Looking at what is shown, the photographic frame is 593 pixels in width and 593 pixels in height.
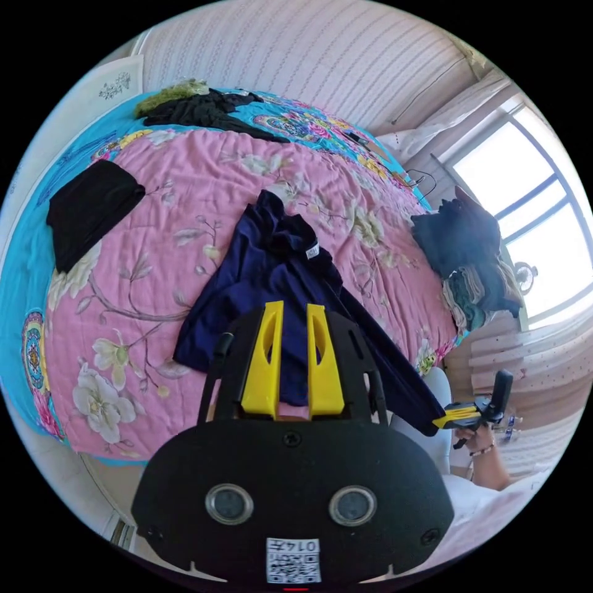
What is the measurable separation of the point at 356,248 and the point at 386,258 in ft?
0.37

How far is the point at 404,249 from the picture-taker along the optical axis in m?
0.52

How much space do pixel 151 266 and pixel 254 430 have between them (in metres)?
0.28

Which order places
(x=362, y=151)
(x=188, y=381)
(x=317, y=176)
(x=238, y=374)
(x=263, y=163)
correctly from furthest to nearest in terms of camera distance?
(x=362, y=151) > (x=317, y=176) > (x=263, y=163) > (x=188, y=381) > (x=238, y=374)

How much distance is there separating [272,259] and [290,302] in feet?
0.26

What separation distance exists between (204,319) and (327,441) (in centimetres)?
22.2

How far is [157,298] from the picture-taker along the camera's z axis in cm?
19.5

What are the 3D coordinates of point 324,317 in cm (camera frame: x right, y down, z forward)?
(1.5, 0.9, 10.5)

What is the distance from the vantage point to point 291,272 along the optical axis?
0.971 ft

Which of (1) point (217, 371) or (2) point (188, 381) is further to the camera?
(2) point (188, 381)

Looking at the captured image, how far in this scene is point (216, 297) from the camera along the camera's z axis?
0.23 m

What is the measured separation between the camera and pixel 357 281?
366 millimetres

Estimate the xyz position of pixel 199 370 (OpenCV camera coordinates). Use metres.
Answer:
(-0.131, 0.089, 0.197)

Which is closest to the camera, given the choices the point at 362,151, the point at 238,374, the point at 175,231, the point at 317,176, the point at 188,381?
the point at 238,374

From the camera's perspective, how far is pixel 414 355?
0.39 m

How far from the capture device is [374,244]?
0.45 meters

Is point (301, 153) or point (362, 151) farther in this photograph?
point (362, 151)

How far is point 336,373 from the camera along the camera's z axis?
0.07 meters

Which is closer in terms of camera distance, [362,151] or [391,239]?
[391,239]

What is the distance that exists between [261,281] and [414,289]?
460 millimetres

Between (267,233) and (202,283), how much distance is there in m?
0.14

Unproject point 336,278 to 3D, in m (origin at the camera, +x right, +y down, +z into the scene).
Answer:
(0.069, -0.044, 0.317)

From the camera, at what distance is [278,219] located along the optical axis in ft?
1.03
